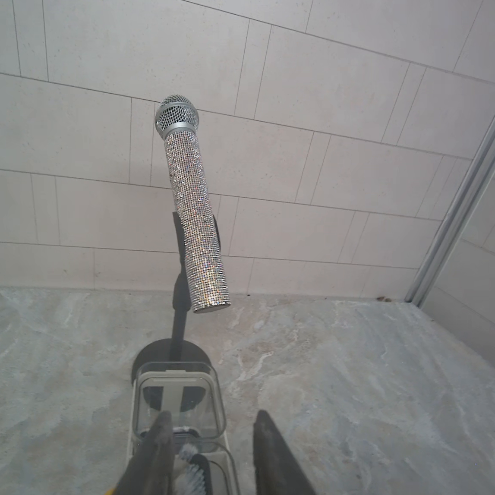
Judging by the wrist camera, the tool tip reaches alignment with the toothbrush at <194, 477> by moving down.
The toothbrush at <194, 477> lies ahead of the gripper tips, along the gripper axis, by 1 cm.
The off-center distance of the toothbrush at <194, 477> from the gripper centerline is 1 cm left.
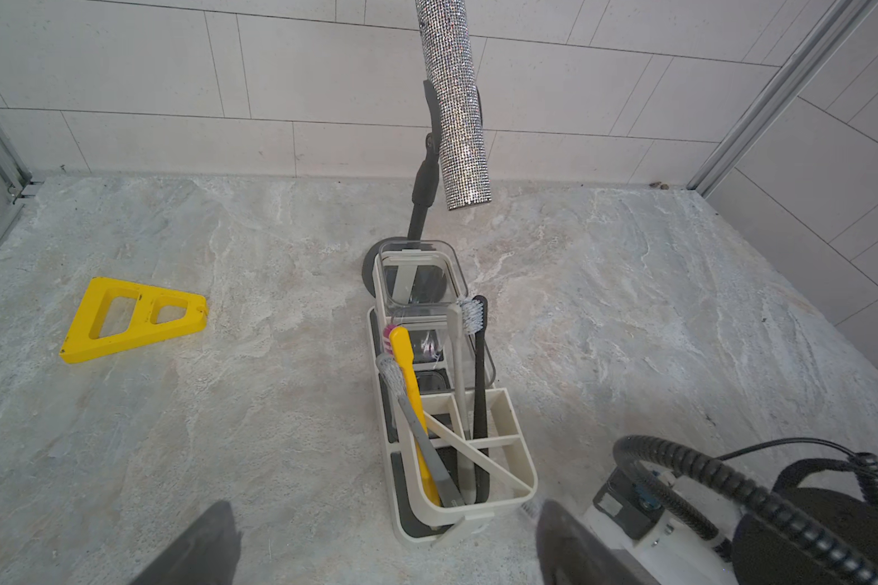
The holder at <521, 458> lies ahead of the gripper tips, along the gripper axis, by 11 cm.
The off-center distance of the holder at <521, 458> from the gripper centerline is 9 cm right.
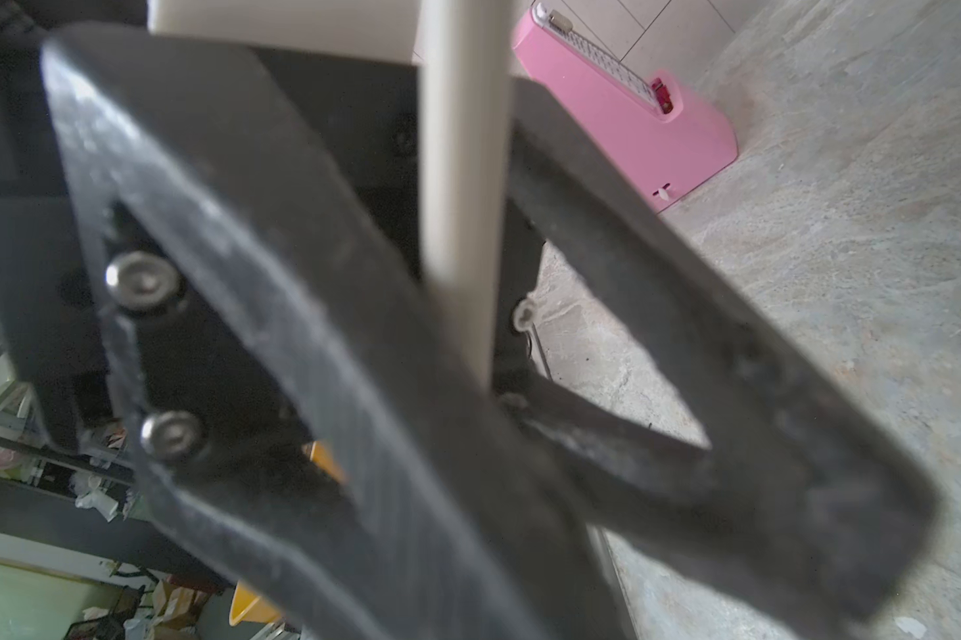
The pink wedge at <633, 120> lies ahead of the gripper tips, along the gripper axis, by 34 cm.
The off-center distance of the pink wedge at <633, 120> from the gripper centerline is 16 cm right.
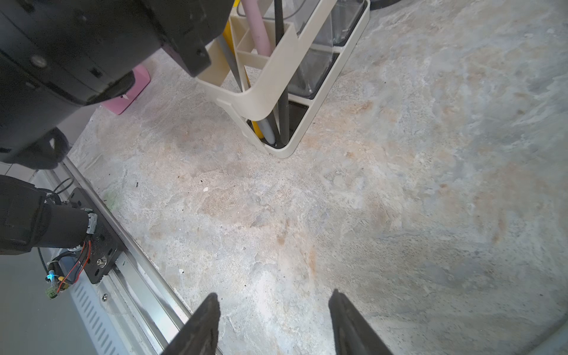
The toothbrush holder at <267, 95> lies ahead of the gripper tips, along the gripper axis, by 13 cm.
